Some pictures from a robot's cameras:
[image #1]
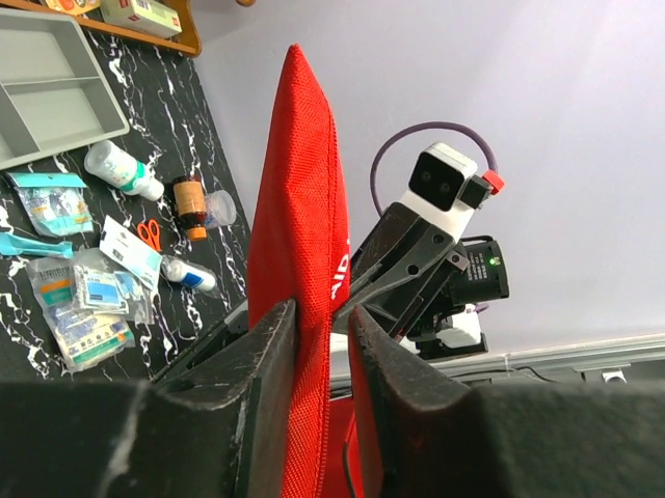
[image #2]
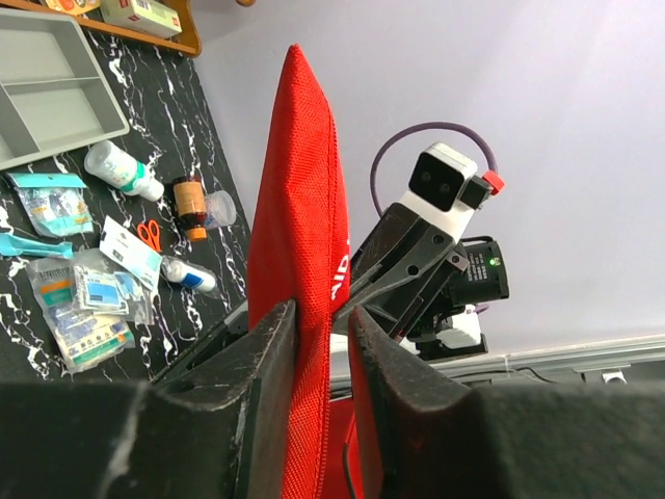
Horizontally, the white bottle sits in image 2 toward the left.
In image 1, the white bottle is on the left.
